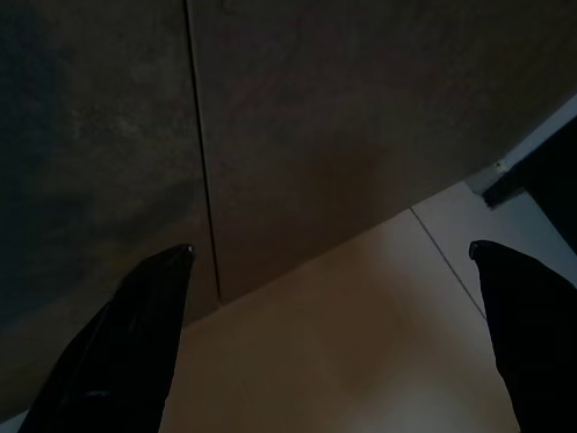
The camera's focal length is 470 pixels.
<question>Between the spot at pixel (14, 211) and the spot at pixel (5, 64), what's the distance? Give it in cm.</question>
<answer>9.3 cm or so.</answer>
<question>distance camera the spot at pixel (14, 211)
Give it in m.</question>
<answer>That's 0.216 m.</answer>
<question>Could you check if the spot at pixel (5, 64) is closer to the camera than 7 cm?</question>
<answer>nope</answer>
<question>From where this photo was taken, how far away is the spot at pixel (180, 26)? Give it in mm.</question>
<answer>The camera is 168 mm from the spot at pixel (180, 26).</answer>
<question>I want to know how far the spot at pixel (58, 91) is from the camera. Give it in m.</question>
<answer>Approximately 0.166 m.</answer>
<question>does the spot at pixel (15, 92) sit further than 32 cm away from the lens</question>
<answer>nope</answer>
